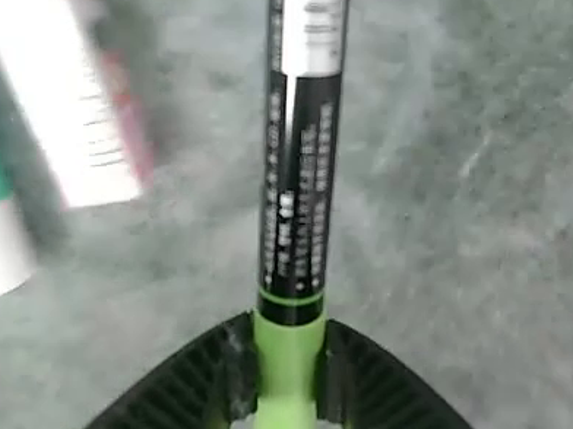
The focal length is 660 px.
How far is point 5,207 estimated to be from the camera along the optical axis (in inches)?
6.20

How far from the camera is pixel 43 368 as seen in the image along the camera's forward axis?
19.0cm

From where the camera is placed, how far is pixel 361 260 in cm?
16.1

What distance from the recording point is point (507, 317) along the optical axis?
0.537ft

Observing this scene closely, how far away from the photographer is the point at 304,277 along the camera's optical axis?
0.363 feet

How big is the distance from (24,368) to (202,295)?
0.198 feet

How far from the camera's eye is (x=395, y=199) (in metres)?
0.152

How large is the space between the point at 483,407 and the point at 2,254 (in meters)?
0.130

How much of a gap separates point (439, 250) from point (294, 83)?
3.00 inches

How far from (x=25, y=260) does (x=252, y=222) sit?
0.055 metres

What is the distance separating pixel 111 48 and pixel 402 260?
0.081 metres

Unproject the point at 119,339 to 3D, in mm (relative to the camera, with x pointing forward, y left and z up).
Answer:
(182, 45, -34)

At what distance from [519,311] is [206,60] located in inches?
3.82

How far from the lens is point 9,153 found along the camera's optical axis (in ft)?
0.525

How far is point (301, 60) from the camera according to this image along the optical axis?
0.094 meters

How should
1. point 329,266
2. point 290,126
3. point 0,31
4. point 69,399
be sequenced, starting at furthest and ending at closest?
point 69,399 → point 329,266 → point 0,31 → point 290,126

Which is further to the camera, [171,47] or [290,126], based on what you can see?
[171,47]

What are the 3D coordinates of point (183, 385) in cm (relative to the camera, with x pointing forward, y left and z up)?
(10.7, 1.7, -2.8)

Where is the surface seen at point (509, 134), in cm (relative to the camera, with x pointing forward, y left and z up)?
(14.1, -4.8, 1.7)

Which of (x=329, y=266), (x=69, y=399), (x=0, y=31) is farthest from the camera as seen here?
(x=69, y=399)

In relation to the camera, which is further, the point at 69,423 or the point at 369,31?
the point at 69,423

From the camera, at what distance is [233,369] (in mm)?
115

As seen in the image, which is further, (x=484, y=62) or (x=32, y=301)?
(x=32, y=301)
